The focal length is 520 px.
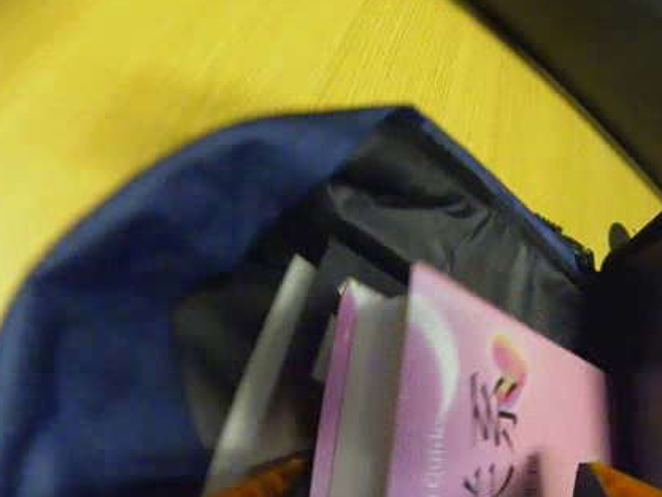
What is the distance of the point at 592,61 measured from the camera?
0.328 metres

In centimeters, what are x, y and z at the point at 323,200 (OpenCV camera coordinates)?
(-0.3, -1.6, 15.4)

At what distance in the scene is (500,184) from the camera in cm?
16.8

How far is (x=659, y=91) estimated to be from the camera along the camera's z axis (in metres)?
0.329

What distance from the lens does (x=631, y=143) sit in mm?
403

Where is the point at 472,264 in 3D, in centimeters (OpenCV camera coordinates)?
(4.8, 0.6, 16.8)

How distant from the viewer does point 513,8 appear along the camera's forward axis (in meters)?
0.306

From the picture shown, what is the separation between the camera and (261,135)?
0.392 feet

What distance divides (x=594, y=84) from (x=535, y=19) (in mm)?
91

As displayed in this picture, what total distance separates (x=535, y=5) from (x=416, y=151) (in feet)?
0.791

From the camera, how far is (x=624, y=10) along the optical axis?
0.875 ft

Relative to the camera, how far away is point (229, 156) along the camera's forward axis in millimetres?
120

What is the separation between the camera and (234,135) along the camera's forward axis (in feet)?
0.385

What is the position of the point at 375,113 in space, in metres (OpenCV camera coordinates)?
(0.011, -0.042, 0.135)
